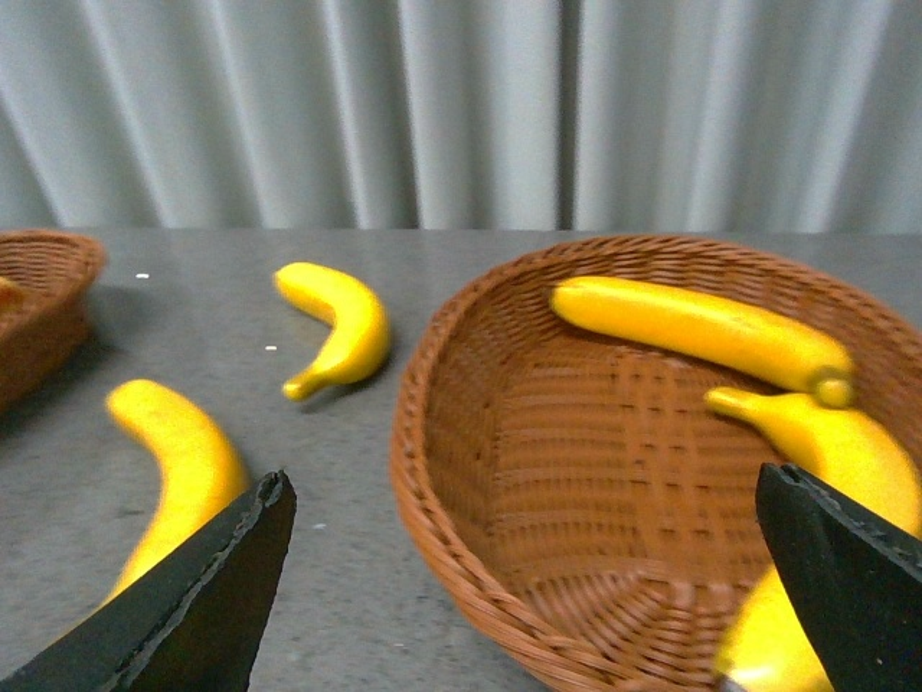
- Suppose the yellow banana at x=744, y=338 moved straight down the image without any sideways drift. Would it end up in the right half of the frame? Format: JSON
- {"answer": "yes"}
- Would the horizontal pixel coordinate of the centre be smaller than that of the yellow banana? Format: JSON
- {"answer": "yes"}
